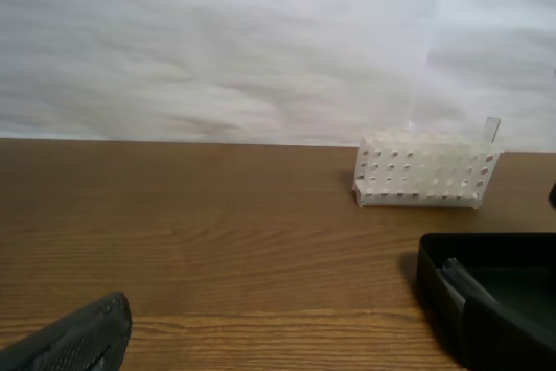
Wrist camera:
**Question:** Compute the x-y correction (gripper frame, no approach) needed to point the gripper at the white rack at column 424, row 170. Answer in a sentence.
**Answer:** Shift 15.7 centimeters to the right and 11.0 centimeters down.

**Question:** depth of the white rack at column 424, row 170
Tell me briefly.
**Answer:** Estimated at 46.2 centimeters.

